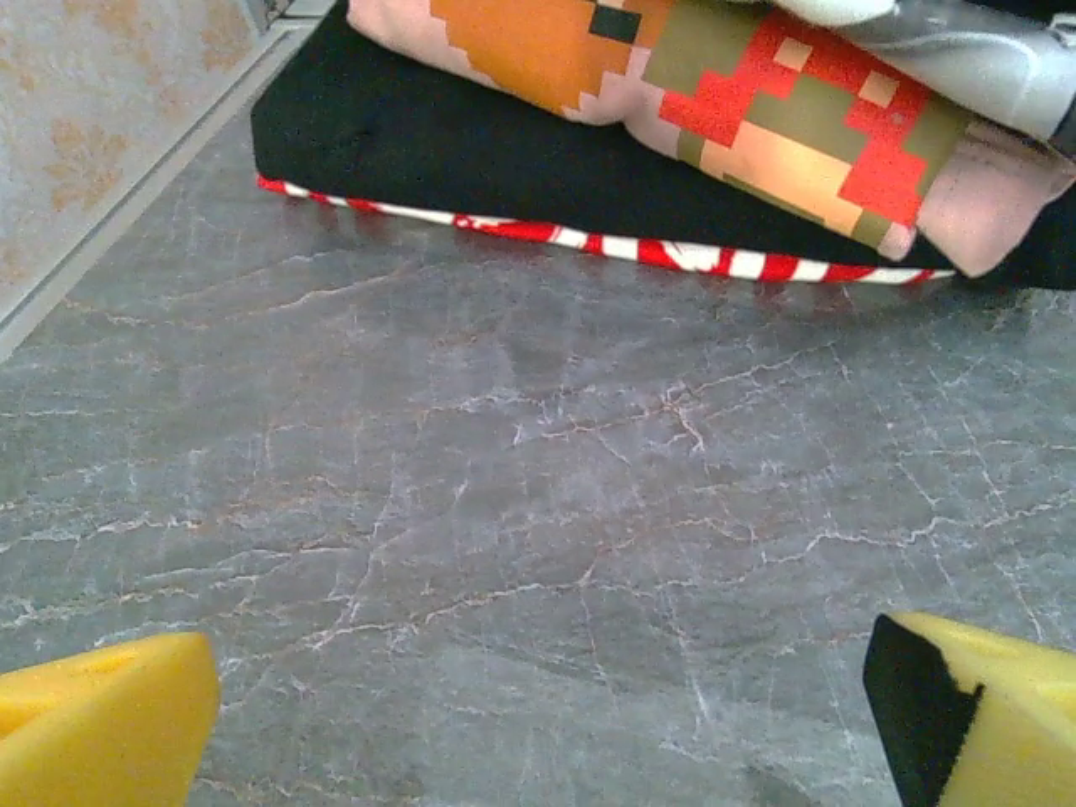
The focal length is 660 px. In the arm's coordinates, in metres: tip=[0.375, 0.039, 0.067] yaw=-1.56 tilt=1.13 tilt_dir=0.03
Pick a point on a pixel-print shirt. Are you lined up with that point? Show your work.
Pixel-print shirt: at (740, 93)
Going straight down, the gripper lands at: (557, 737)
Gap right in the image ≈ 0.049 m
Gap up in the image ≈ 0.122 m
Image right, in the arm's axes = (cos(yaw), sin(yaw)) = (cos(-1.56), sin(-1.56)) = (0.011, -1.000)
Image up, in the arm's axes = (-sin(yaw), cos(yaw)) = (1.000, 0.011)
Move = gap right × image right + gap up × image up = 0.049 × (0.011, -1.000) + 0.122 × (1.000, 0.011) = (0.123, -0.048) m
New position = tip + move = (0.375, 0.039) + (0.123, -0.048) = (0.498, -0.009) m
Length of the move = √(0.123² + (-0.048)²) = 0.132 m
Lined up (within 0.02 m)? 0.132 ≥ 0.02, so no
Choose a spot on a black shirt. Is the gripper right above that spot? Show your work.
Black shirt: at (454, 143)
Going straight down, the gripper lands at: (557, 737)
Gap right in the image ≈ -0.025 m
Gap up in the image ≈ 0.156 m
Image right, in the arm's axes = (cos(yaw), sin(yaw)) = (cos(-1.56), sin(-1.56)) = (0.011, -1.000)
Image up, in the arm's axes = (-sin(yaw), cos(yaw)) = (1.000, 0.011)
Move = gap right × image right + gap up × image up = -0.025 × (0.011, -1.000) + 0.156 × (1.000, 0.011) = (0.156, 0.027) m
New position = tip + move = (0.375, 0.039) + (0.156, 0.027) = (0.531, 0.066) m
Length of the move = √(0.156² + 0.027²) = 0.158 m
Lined up (within 0.02 m)? 0.158 ≥ 0.02, so no
